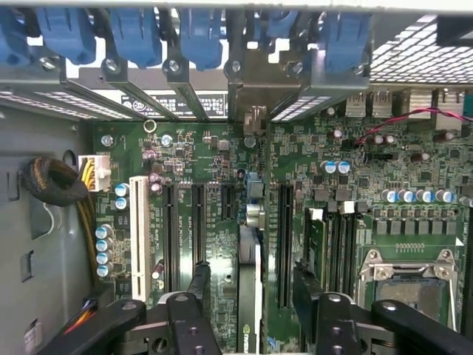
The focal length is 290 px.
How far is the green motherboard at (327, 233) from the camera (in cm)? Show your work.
Physical span ≈ 26.1 cm
Edges: (113, 239), (468, 230)
Span in the image = sqrt((468 - 113)^2 + (239 - 230)^2) = 355 px
Distance from the camera = focal length * physical span / span in the image = 290 * 26.1 / 355 = 21.3 cm
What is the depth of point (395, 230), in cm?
20.7
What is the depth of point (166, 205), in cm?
20.0
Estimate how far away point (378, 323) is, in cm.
9.2
